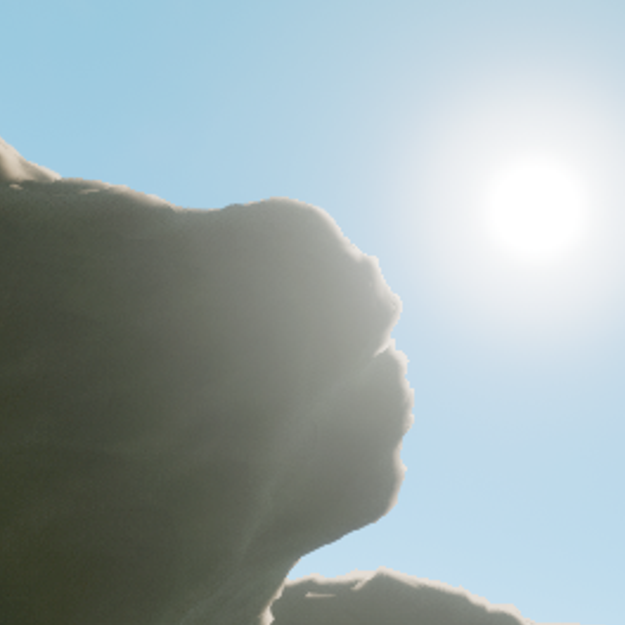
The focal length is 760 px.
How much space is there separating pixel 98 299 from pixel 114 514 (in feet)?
15.9

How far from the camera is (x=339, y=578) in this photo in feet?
176

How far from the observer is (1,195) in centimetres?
2040

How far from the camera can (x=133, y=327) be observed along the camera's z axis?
18774 mm

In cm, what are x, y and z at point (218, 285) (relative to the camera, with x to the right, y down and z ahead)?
(-225, -75, 2052)

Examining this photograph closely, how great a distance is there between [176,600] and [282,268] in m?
8.68

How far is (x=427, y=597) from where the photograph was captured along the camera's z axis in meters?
51.5

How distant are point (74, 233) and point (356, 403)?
42.6 feet

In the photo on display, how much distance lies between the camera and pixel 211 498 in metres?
18.4

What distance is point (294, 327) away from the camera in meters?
20.1

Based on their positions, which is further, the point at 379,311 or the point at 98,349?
the point at 379,311

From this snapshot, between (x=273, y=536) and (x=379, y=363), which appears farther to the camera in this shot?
(x=379, y=363)

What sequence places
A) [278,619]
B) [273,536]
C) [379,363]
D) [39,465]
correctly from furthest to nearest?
[278,619] > [379,363] > [273,536] > [39,465]

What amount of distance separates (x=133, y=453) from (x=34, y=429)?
83.0 inches

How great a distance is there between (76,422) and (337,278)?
9.82m

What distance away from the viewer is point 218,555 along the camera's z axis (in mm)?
19035

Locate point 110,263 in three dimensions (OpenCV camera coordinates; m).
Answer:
(-4.75, -1.24, 19.72)

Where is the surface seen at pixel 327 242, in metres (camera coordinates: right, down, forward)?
(0.71, -2.40, 25.96)

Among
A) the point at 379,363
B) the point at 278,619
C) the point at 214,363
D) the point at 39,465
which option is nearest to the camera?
the point at 39,465

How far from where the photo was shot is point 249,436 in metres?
19.5

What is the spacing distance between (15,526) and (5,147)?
1702 cm

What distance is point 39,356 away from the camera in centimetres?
1751

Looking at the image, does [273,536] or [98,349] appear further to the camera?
[273,536]
